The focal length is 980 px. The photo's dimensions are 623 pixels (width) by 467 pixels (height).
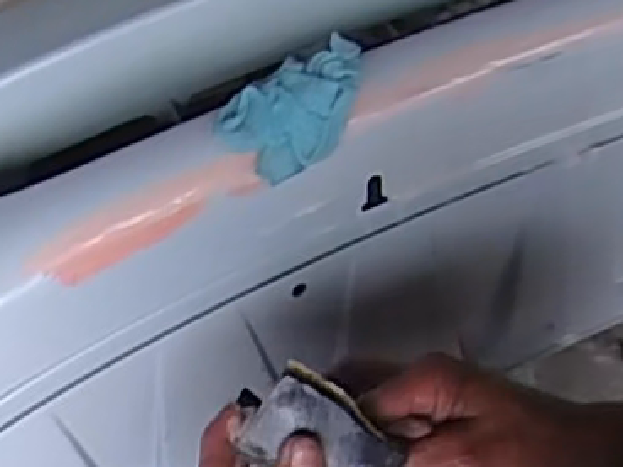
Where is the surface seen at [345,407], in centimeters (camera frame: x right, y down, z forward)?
(1.5, 8.0, 45.1)

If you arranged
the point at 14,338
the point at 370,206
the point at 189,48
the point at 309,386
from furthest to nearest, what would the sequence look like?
the point at 189,48
the point at 370,206
the point at 14,338
the point at 309,386

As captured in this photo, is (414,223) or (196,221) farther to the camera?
(414,223)

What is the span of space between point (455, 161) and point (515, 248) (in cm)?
9.1

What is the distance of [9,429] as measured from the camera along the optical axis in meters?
0.539

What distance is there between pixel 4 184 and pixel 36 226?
0.169 meters

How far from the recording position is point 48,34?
2.418ft

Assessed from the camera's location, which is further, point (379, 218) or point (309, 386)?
point (379, 218)

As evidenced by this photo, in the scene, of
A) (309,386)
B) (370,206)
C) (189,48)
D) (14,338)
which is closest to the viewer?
(309,386)

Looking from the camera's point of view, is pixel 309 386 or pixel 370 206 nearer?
pixel 309 386

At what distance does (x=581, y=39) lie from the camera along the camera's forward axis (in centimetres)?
57.3

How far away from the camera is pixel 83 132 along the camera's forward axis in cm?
67.6

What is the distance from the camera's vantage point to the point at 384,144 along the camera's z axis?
55.6 cm

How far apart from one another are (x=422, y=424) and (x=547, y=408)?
2.33 inches

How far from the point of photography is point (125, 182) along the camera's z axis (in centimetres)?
52.2

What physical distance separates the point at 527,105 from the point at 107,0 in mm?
322

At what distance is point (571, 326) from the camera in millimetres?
710

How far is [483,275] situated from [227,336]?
0.180 metres

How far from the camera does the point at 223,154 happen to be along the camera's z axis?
0.519 meters

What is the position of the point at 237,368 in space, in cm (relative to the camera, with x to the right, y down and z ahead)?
(-4.5, 8.2, 59.1)

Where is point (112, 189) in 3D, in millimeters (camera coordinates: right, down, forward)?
(-108, -24, 524)

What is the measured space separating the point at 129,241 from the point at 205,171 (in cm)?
5.6

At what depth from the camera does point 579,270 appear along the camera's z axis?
0.686 m
